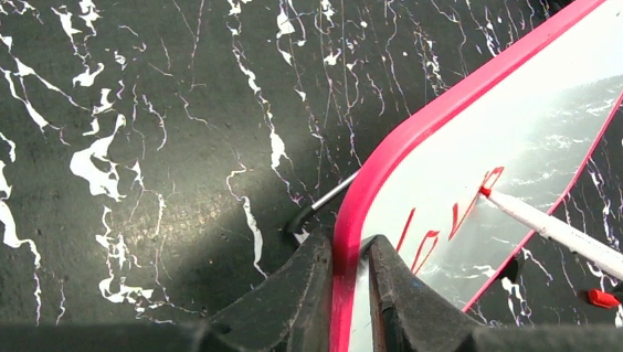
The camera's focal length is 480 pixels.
distance camera the spot at pixel 171,64
Tell me briefly. 0.354 m from the camera.
distance camera the spot at pixel 434,257
Tell me briefly. 0.218 m from the camera.
distance camera the spot at pixel 108,210
Tell me briefly. 0.315 m from the camera.
distance camera the spot at pixel 225,278
Tell me briefly. 0.335 m from the camera.
distance camera the spot at pixel 506,307
Tell me briefly. 0.433 m from the camera.
distance camera the spot at pixel 257,266
Tell me briefly. 0.346 m from the camera.
